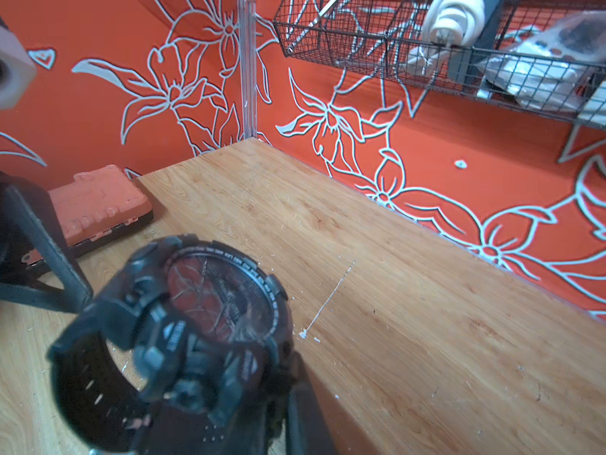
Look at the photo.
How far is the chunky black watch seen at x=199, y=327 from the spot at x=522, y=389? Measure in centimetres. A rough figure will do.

45

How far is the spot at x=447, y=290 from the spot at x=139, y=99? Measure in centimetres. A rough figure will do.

77

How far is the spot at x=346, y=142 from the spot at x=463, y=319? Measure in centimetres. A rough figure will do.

44

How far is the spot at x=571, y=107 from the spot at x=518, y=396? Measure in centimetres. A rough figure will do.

32

